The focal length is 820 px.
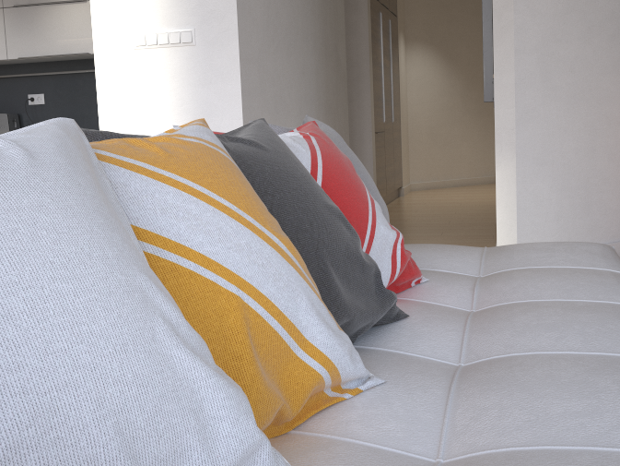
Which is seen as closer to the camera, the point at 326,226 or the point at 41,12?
the point at 326,226

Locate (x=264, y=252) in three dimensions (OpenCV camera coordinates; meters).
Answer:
(-0.06, 0.02, 1.05)

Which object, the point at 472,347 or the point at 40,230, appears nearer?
the point at 40,230

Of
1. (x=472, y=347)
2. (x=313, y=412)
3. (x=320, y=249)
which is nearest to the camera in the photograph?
(x=313, y=412)

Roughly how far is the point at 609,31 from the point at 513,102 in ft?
2.67

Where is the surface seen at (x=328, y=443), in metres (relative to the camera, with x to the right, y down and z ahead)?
(0.02, 0.26, 1.02)

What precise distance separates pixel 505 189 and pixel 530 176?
0.14 metres

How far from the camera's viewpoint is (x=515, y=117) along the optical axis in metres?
4.16

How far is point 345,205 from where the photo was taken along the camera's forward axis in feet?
5.65

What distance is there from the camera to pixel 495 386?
119 centimetres

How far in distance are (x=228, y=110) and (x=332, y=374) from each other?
9.59ft

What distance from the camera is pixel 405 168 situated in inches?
377

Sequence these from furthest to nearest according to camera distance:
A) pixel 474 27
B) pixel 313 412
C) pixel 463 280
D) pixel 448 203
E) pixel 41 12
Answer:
pixel 474 27
pixel 448 203
pixel 41 12
pixel 463 280
pixel 313 412

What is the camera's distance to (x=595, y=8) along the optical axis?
4392 mm

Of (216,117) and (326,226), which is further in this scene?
(216,117)

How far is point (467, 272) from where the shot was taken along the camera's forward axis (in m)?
2.23

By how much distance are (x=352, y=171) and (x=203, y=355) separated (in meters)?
1.11

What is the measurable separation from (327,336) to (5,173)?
51 cm

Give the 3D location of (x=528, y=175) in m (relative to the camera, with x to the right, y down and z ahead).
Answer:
(1.14, -0.30, 4.24)

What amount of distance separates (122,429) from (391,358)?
0.78 m

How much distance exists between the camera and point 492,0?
14.0 feet

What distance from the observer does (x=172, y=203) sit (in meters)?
0.99

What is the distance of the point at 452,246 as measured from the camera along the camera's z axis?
2520 millimetres
